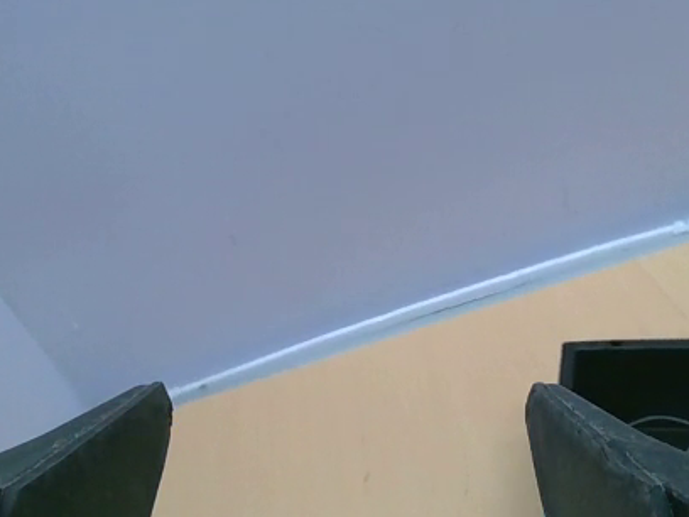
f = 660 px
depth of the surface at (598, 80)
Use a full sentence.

From the look of it, the surface at (598, 80) is 55.9 centimeters from the camera.

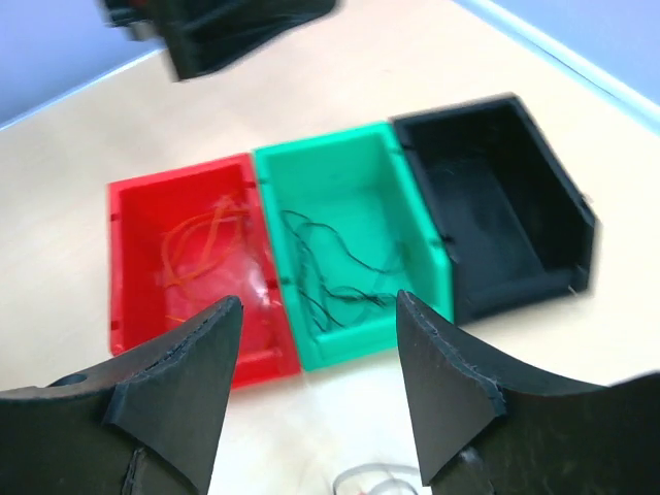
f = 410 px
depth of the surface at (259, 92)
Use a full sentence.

From the look of it, the surface at (259, 92) is 48.0 centimeters from the camera.

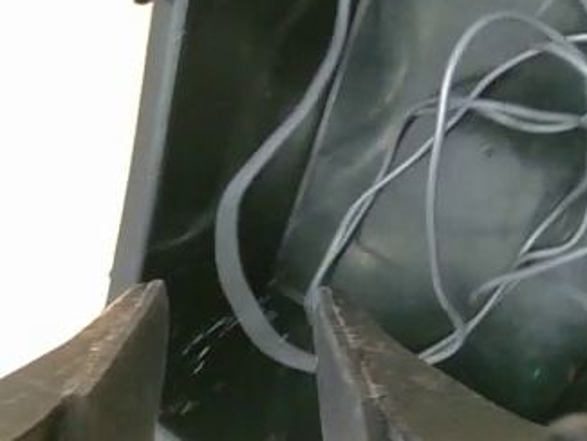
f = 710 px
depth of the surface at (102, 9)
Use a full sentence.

From the look of it, the surface at (102, 9) is 25.0 centimeters from the camera.

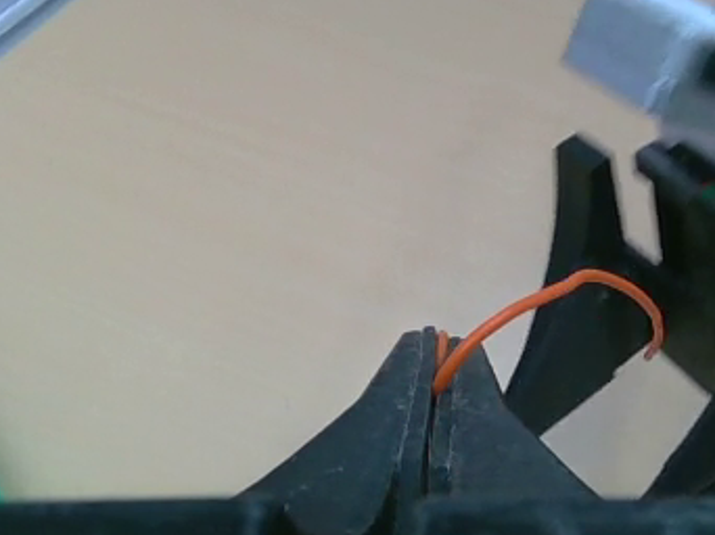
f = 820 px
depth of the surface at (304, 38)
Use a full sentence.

From the look of it, the surface at (304, 38) is 63.0 centimeters from the camera.

